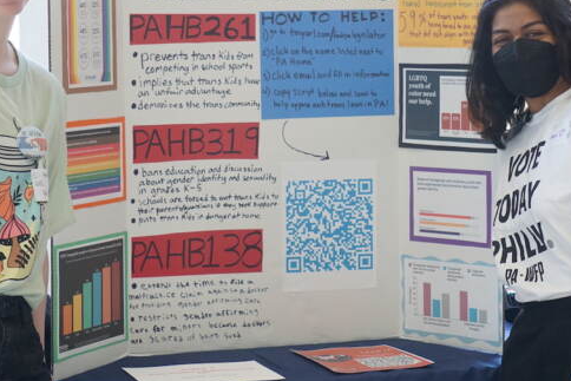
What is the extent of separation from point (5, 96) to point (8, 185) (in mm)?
205

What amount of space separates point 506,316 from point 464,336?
41cm

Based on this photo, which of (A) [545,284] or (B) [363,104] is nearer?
(A) [545,284]

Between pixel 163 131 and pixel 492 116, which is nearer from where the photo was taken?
pixel 492 116

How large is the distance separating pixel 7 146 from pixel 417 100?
1470 mm

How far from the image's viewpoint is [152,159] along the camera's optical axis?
3275 mm

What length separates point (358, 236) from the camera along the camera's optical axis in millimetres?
3415

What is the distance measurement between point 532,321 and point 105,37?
1516mm

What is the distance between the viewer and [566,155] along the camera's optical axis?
2377 mm

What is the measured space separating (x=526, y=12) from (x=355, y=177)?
1024 millimetres

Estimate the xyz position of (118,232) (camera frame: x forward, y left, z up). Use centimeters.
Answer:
(324, 51, -13)

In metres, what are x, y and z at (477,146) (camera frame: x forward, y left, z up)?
(3.26, -0.60, 0.14)

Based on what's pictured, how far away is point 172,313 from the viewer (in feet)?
11.0

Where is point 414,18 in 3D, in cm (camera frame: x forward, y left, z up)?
(333, -41, 55)

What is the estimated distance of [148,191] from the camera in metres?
3.28

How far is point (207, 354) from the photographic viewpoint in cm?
336

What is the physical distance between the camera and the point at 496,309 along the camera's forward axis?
3.30 meters

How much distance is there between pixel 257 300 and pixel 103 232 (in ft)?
1.81

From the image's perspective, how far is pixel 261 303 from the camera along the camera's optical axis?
3.40 meters

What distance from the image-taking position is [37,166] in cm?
241

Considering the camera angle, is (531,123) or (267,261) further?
(267,261)
